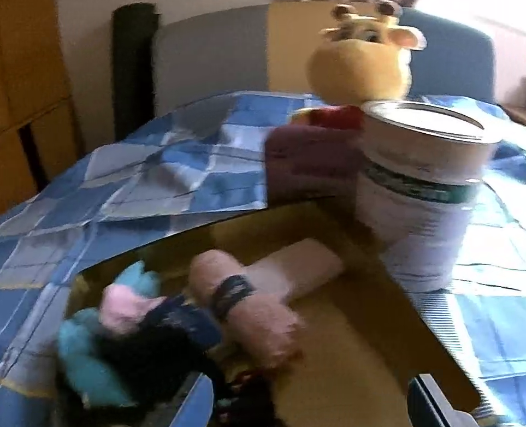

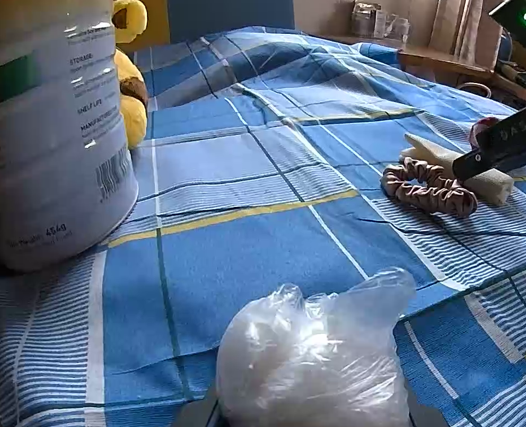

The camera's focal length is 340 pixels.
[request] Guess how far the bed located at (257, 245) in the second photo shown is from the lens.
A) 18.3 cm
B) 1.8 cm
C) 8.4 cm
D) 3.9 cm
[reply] A) 18.3 cm
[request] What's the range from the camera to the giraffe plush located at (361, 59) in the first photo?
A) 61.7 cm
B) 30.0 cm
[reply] B) 30.0 cm
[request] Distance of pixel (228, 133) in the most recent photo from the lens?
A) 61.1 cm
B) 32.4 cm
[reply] B) 32.4 cm
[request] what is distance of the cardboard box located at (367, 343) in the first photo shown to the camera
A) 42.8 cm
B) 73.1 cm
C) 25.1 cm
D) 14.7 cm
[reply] C) 25.1 cm
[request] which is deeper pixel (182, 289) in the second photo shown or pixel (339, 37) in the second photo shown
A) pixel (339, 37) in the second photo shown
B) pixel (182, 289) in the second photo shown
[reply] A) pixel (339, 37) in the second photo shown
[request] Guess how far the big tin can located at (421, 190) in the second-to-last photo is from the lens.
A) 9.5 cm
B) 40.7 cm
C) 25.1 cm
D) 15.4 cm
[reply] C) 25.1 cm
